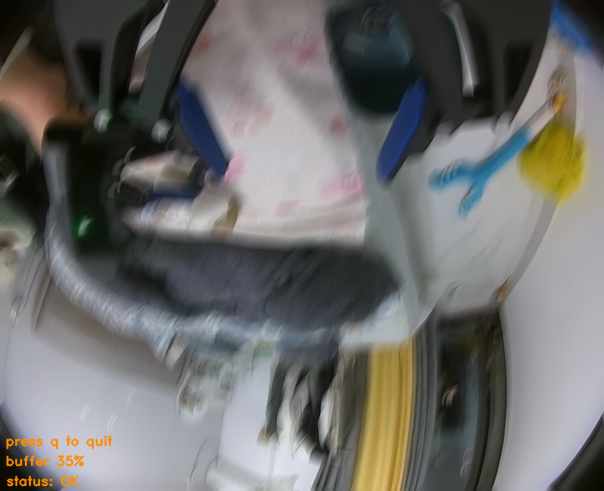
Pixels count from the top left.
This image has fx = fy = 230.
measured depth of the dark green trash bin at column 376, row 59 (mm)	455
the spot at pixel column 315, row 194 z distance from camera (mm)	319
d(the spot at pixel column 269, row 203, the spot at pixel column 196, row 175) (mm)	112
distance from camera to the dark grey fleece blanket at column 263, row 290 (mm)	425
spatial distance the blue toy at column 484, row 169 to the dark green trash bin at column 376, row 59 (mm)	546
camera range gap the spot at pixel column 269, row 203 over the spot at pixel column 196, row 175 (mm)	56
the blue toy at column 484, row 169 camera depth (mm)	634
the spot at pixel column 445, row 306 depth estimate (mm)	1724
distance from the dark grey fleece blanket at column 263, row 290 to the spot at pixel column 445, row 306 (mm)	1924
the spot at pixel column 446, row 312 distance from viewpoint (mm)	1792
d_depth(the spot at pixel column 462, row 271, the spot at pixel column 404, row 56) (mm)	837
